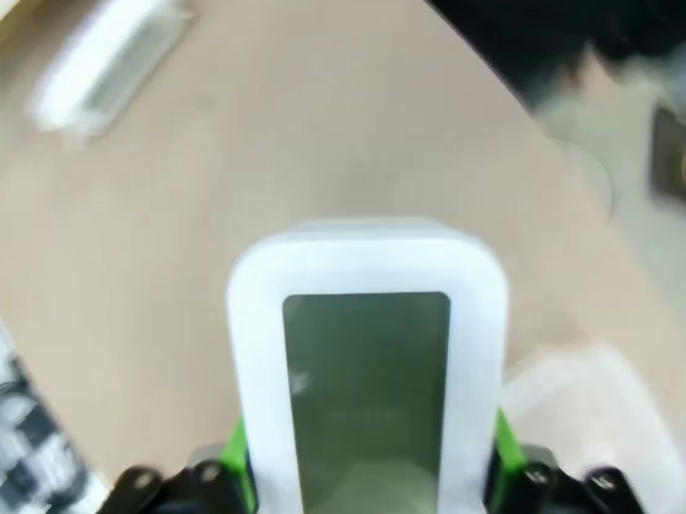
- Given the surface at (428, 504) and the surface at (30, 329), return the one farther from the camera.
- the surface at (30, 329)
- Please report the distance between the lens and the bare white clock @ (368, 380).
- roughly 10.0 cm
- Am I right that the surface at (455, 266) is closer to the camera than the surface at (3, 106), or not? True or false?
- true
- For the log: distance between the surface at (455, 266) and the bare white clock @ (368, 380)?
- roughly 3.3 cm
- What's the depth to the surface at (59, 108)?
- roughly 34.4 cm
- How far apart, point to point, are the surface at (59, 108) and the surface at (598, 401)?
- roughly 55.4 cm
- camera to the surface at (620, 58) distance pls
- roughly 41.9 cm
- Please tell me the depth of the surface at (598, 401) as seen from the camera.
- roughly 32.7 cm
